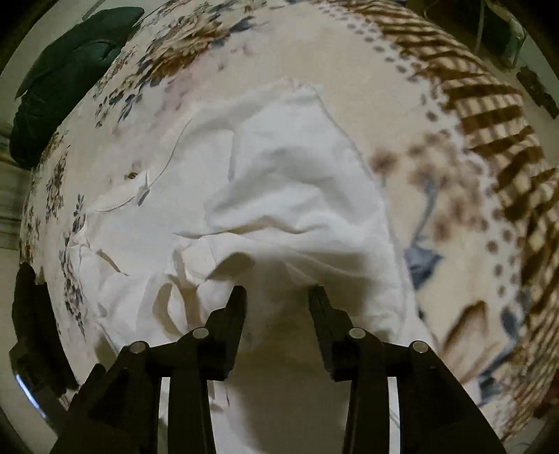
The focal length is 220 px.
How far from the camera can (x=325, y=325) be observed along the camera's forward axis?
0.085 meters

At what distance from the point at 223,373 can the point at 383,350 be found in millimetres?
58

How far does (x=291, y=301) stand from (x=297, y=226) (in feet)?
0.140

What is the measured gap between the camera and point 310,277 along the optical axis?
4.50 inches

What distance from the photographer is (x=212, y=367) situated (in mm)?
62

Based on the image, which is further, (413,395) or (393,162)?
(393,162)

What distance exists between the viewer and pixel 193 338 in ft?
0.235

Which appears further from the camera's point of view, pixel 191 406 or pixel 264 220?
pixel 264 220

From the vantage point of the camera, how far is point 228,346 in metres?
0.074

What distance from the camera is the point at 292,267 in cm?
11.6

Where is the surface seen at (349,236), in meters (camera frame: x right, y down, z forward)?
(0.038, 0.000, 0.115)

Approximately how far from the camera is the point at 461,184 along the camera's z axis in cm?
11.0

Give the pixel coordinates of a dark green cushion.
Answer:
[66, 80]

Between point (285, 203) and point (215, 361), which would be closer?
point (215, 361)

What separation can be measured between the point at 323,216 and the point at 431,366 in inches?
3.75

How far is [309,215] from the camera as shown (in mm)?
123

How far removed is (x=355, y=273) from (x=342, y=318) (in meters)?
0.031

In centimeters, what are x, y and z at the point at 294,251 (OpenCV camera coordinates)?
(0.7, 0.9, 11.8)
